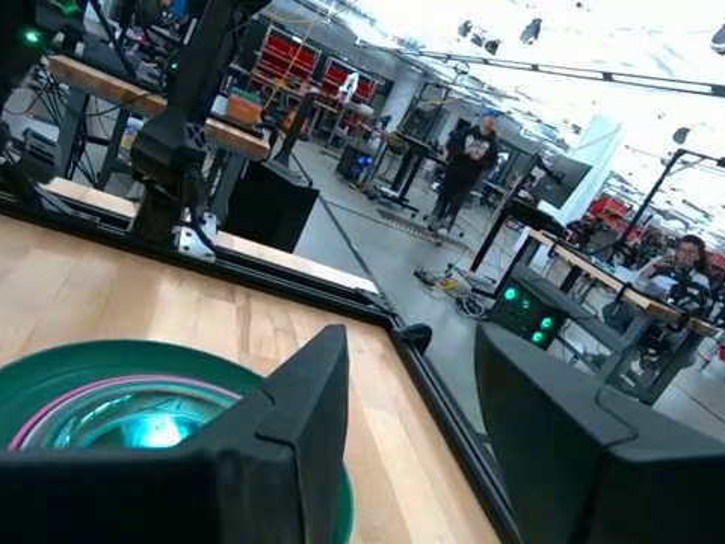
Question: From the camera's viewpoint, is the point at (x=677, y=132) closer in than the point at (x=239, y=328)? Reply YES or NO.
Answer: NO.

Question: Any idea how far the point at (x=405, y=386) is from the point at (x=610, y=325)? Reply in plain English.
Answer: About 326 cm.

Question: What distance separates the point at (x=408, y=173) from the camera? Reply in plain English.
Answer: Around 561 cm.

Question: What distance is there between the point at (x=636, y=71) and the point at (x=677, y=132)? Reply in plain English.
Answer: The distance is about 70 cm.

Question: What distance separates the point at (x=636, y=71) from the camera? Reply in plain English.
Answer: About 465 cm.

Question: How far off is the point at (x=651, y=328) from the point at (x=408, y=173)? Reply in plain English.
Answer: Around 315 cm.

